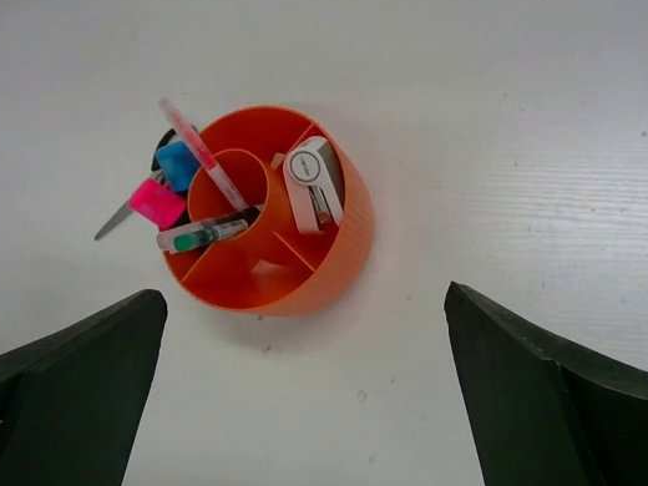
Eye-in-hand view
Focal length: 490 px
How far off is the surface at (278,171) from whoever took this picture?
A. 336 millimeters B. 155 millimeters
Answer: A
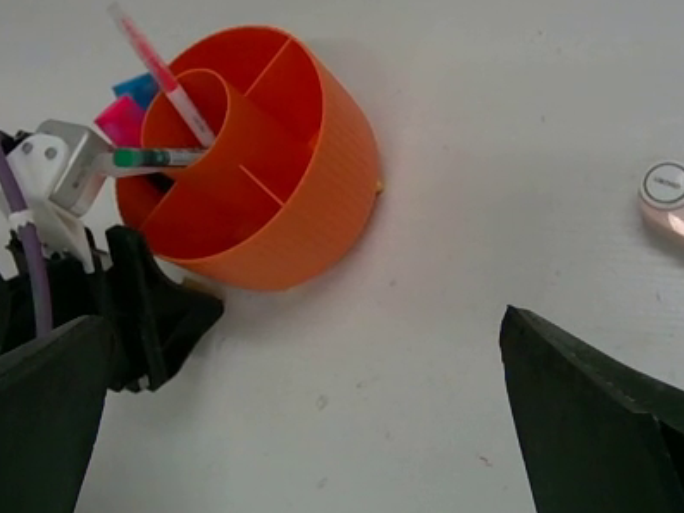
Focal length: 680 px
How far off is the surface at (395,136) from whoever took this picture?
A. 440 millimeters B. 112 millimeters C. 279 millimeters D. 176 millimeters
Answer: A
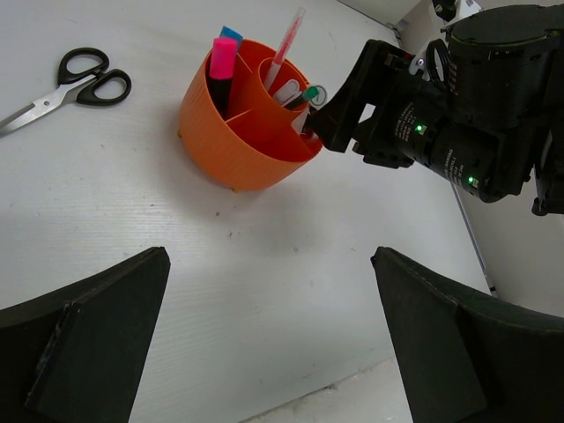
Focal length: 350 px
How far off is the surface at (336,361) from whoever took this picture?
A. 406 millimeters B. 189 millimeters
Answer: A
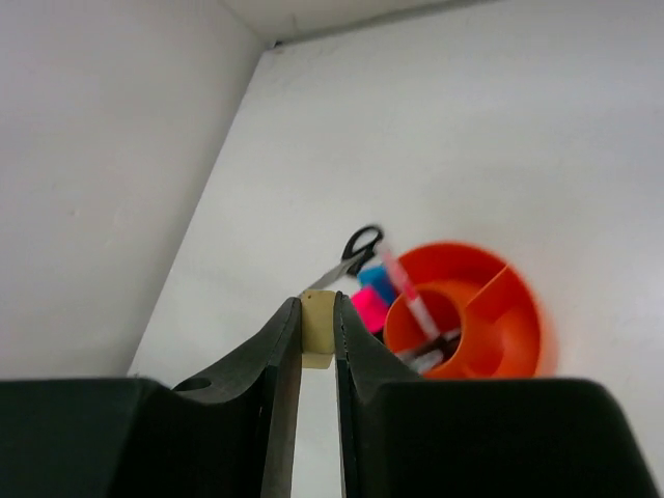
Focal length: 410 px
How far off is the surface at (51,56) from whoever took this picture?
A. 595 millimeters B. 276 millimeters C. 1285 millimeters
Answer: A
